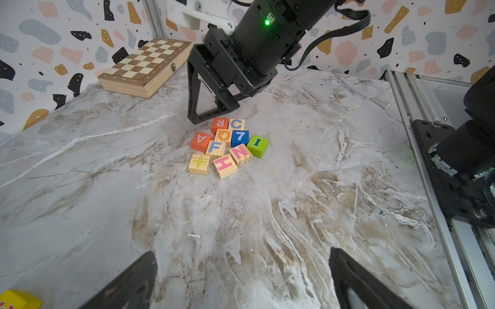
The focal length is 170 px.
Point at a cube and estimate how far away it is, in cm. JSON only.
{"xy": [200, 142], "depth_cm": 30.1}
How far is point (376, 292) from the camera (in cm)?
6.4
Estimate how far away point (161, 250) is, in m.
0.215
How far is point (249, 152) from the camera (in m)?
0.291
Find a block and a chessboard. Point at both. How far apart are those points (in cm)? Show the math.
Block: at (258, 143), depth ~ 29.6 cm
Chessboard: at (143, 71), depth ~ 41.1 cm
Gap in the image plane ~ 31.3 cm
Depth gap = 41.1 - 29.6 = 11.5 cm
Straight-line distance = sqrt(gap in the image plane**2 + depth gap**2) = sqrt(31.3**2 + 11.5**2) = 33.3 cm
